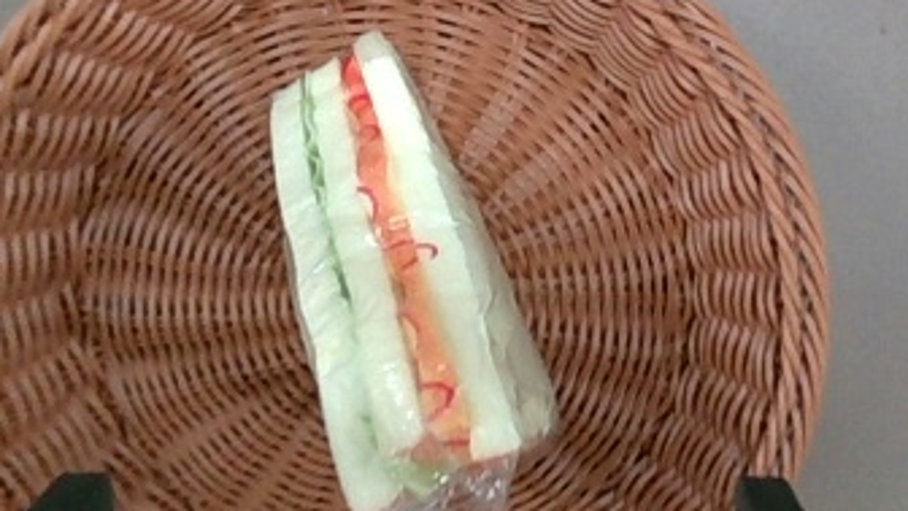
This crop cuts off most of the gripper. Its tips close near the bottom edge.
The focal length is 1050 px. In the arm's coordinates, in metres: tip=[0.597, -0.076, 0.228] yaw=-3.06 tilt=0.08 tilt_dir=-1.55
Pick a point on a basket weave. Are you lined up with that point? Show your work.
Basket weave: at (104, 298)
Going straight down, the gripper lands at: (459, 319)
Offset right in the picture ≈ -0.132 m
Offset up in the picture ≈ -0.014 m
Picture right, in the arm's axes = (cos(yaw), sin(yaw)) = (cos(-3.06), sin(-3.06)) = (-0.997, -0.082)
Picture up, in the arm's axes = (-sin(yaw), cos(yaw)) = (0.082, -0.997)
Move = offset right × picture right + offset up × picture up = -0.132 × (-0.997, -0.082) + (-0.014) × (0.082, -0.997) = (0.130, 0.025) m
New position = tip + move = (0.597, -0.076) + (0.130, 0.025) = (0.727, -0.051) m
Distance to move = √(0.130² + 0.025²) = 0.132 m
Lined up (within 0.02 m)? 0.132 ≥ 0.02, so no
